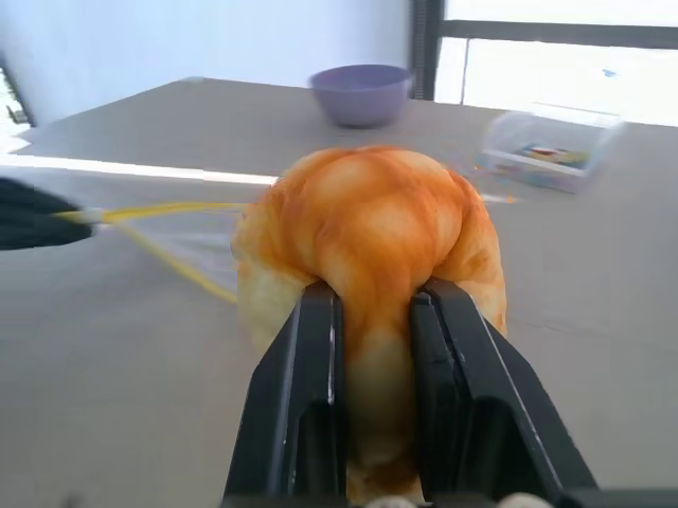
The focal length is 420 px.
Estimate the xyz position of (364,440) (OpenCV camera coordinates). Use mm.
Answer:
(5, 33, 73)

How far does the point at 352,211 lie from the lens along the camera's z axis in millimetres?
80

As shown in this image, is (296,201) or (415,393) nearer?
(415,393)

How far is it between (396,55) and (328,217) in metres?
0.864

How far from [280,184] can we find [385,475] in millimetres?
67

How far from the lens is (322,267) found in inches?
3.19

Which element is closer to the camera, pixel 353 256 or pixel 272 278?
pixel 353 256

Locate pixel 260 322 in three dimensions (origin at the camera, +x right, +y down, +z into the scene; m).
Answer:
(-0.018, 0.016, 0.101)

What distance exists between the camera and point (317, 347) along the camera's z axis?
0.214 ft

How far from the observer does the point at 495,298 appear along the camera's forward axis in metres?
0.095

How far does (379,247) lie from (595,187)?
0.391 metres

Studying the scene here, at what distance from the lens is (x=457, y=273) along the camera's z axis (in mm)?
90

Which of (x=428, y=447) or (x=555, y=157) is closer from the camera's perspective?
(x=428, y=447)

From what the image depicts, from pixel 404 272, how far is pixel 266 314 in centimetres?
3.9

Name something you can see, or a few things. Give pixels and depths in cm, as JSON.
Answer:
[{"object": "soft bun", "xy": [364, 248], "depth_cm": 7.6}]

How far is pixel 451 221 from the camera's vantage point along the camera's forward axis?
0.290ft

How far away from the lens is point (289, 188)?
0.314 ft

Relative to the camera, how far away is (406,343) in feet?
0.240
